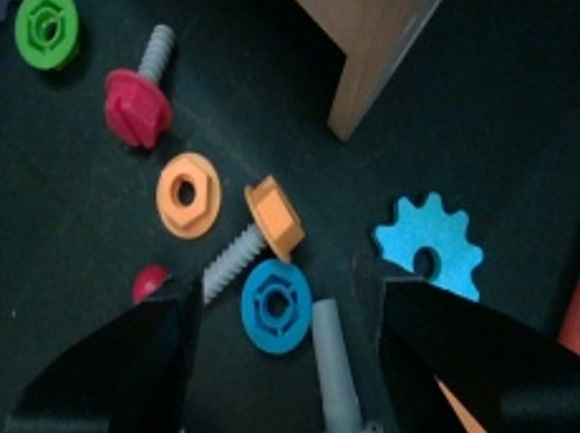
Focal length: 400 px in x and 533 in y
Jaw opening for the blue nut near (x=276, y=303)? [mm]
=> My estimate is 29 millimetres.
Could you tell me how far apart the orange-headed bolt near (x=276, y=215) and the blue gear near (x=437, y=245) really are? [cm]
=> Just about 7.5 centimetres.
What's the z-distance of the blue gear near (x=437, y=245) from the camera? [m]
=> It's 0.171 metres away.
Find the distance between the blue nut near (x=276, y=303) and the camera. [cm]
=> Estimated at 17.1 centimetres.
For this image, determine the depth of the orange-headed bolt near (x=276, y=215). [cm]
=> It's roughly 14.9 centimetres from the lens.
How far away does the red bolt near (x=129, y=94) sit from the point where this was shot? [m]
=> I'd estimate 0.153 metres.
